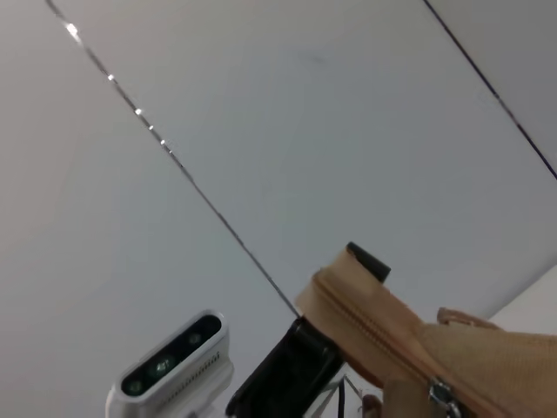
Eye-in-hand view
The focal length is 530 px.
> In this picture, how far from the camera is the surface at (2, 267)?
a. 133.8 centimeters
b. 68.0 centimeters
b. 68.0 centimeters
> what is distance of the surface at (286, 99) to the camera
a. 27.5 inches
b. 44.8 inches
a. 27.5 inches
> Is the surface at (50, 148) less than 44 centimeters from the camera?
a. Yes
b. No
b. No
